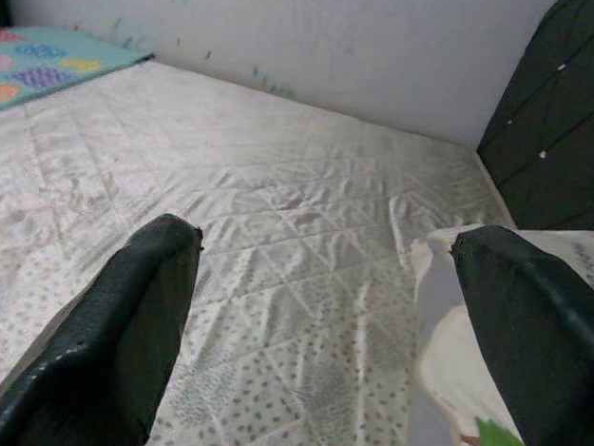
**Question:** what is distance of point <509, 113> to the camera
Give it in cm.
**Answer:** 114.2 cm

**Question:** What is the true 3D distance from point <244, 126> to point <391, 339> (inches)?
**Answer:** 29.2 in

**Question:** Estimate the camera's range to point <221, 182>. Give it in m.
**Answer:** 0.826 m

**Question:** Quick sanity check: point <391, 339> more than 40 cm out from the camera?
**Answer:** yes

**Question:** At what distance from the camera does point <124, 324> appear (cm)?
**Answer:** 6.0 cm

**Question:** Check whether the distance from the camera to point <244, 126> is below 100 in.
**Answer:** yes

